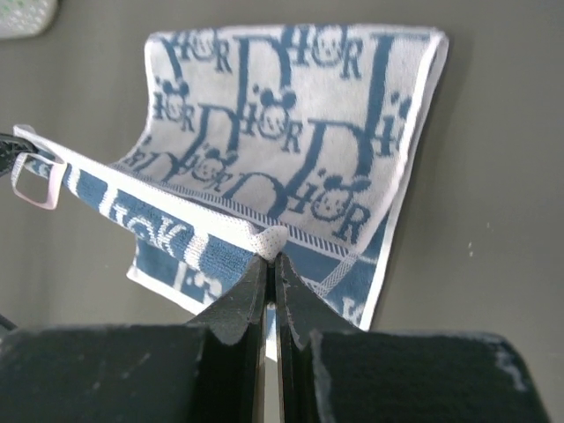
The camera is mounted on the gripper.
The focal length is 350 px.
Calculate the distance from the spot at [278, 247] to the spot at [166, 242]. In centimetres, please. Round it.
8

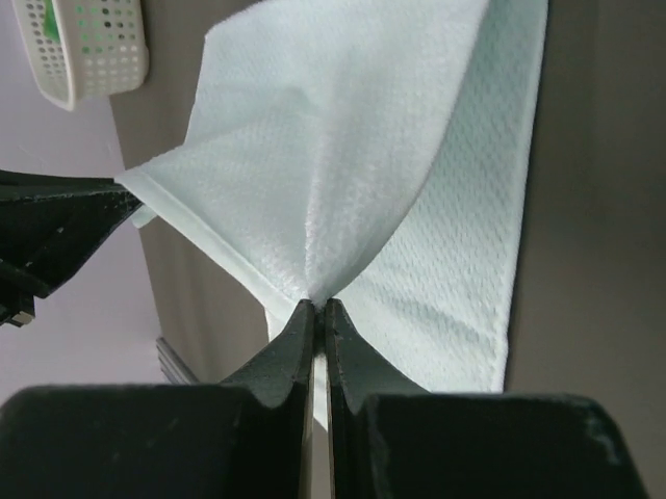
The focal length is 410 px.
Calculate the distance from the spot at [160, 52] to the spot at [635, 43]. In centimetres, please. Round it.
43

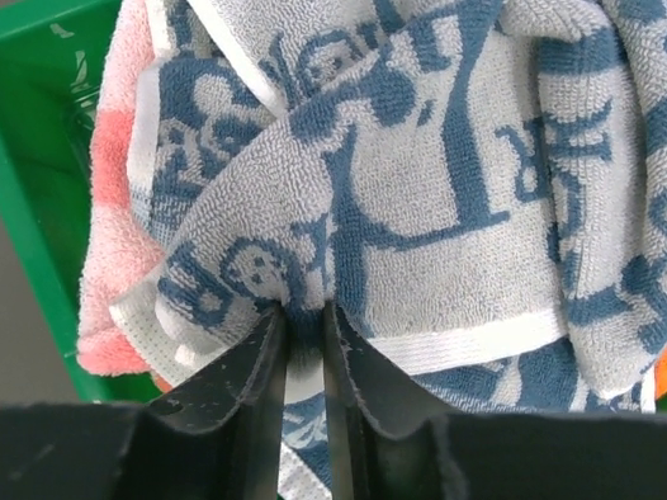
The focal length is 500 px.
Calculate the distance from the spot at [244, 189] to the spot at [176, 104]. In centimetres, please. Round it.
4

